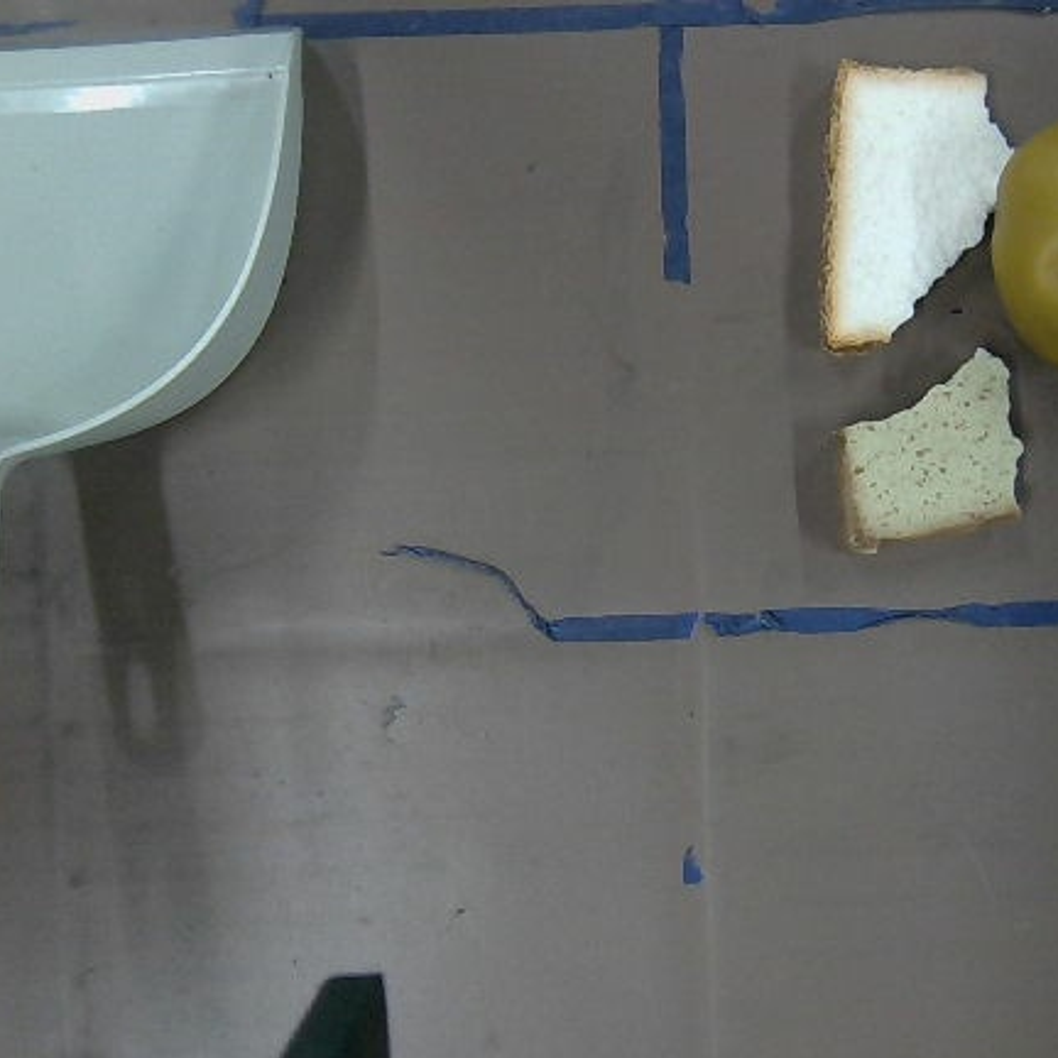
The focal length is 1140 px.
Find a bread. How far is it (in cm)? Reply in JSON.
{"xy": [917, 148], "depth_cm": 42.8}
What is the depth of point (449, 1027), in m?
0.449
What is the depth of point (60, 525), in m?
0.445
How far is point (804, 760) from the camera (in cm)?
44.9
